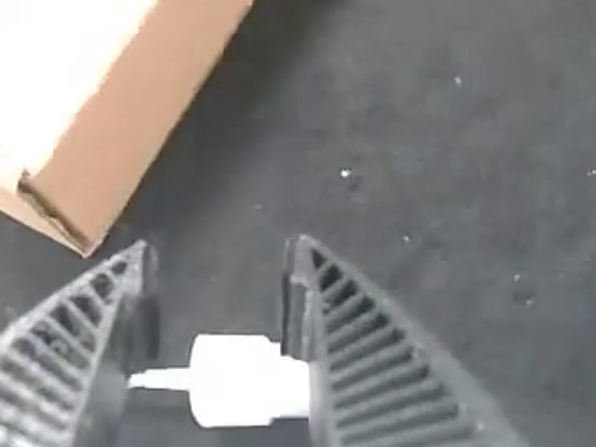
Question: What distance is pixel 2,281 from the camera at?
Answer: 247 mm

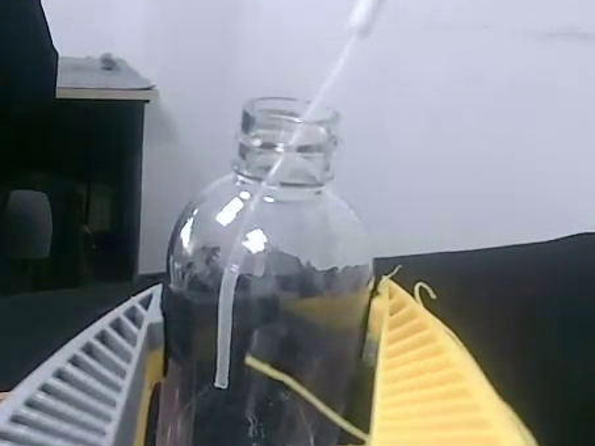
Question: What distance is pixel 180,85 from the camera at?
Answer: 1752 mm

